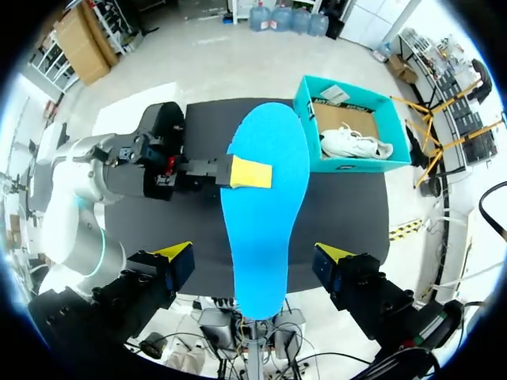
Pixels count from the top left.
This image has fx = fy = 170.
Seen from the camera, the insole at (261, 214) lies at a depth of 159 mm.
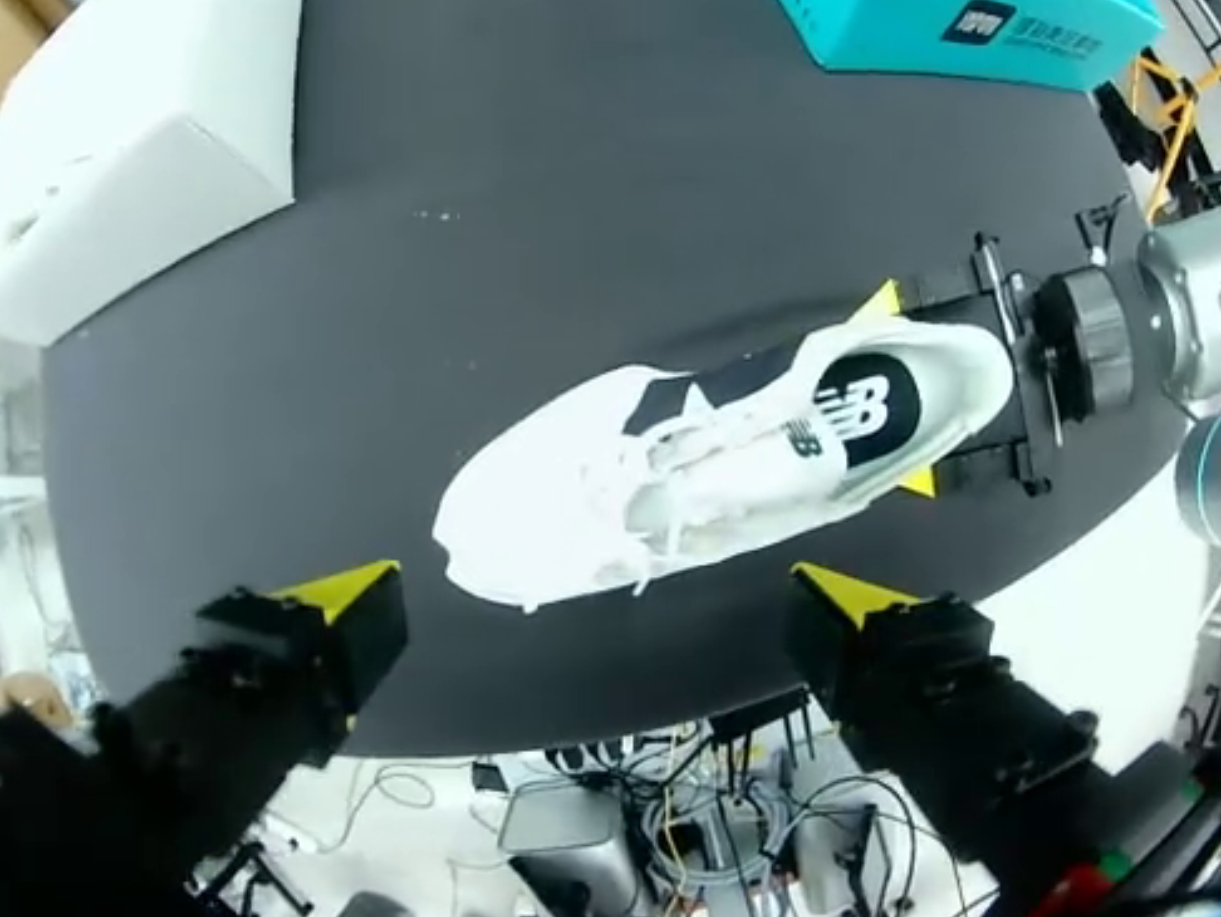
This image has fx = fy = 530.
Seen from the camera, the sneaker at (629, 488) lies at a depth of 224 mm.
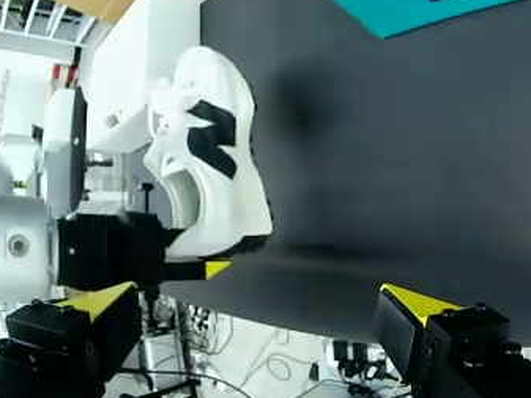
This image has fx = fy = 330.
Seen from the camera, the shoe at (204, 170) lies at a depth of 357 mm.
